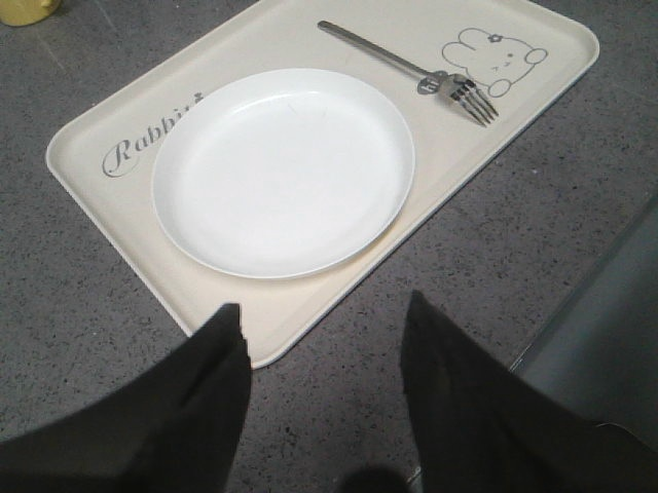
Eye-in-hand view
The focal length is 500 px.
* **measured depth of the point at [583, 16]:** 16.8 inches.
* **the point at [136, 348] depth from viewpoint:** 12.2 inches.
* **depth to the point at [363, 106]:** 15.2 inches.
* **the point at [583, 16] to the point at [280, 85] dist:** 10.3 inches.
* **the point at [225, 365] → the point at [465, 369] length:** 1.7 inches.
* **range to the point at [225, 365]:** 3.8 inches.
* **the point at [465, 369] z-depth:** 3.4 inches.
